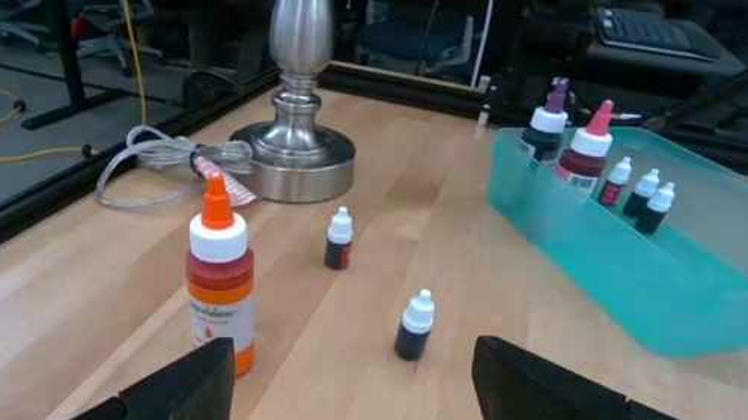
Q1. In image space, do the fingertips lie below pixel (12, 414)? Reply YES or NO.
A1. NO

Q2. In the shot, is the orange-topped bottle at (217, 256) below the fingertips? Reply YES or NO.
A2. NO

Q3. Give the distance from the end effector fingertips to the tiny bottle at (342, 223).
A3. Roughly 25.5 centimeters

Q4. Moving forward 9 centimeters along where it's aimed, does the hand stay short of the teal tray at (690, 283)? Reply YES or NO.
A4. YES

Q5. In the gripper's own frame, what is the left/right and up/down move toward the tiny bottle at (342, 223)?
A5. Right by 0.9 centimeters, then down by 3.0 centimeters

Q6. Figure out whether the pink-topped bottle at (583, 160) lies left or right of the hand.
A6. Right

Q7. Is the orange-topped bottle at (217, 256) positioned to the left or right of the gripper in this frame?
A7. Left

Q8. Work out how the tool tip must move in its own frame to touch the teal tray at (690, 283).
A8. Right by 21.7 centimeters, then down by 4.8 centimeters, then forward by 17.8 centimeters

